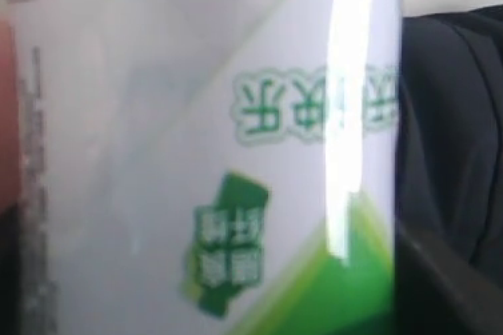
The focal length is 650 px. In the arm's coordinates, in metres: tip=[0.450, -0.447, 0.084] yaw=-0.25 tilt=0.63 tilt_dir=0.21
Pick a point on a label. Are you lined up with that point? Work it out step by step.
Label: at (224, 191)
Spot straight below the gripper: (37, 156)
Offset right in the image: about -0.022 m (as if seen from straight overhead; perspective puts the point's pixel right of the landing spot)
Offset up in the image: about 0.023 m (as if seen from straight overhead; perspective puts the point's pixel below the landing spot)
Image right, in the arm's axes = (cos(yaw), sin(yaw)) = (cos(-0.25), sin(-0.25)) = (0.969, -0.247)
Image up, in the arm's axes = (-sin(yaw), cos(yaw)) = (0.247, 0.969)
Move = offset right * image right + offset up * image up = -0.022 * (0.969, -0.247) + 0.023 * (0.247, 0.969) = (-0.016, 0.028) m
Target = tip + move = (0.450, -0.447) + (-0.016, 0.028) = (0.434, -0.419) m
Length of the move = sqrt((-0.016)^2 + 0.028^2) = 0.032 m
Lined up (within 0.02 m)? 0.032 >= 0.02, so no
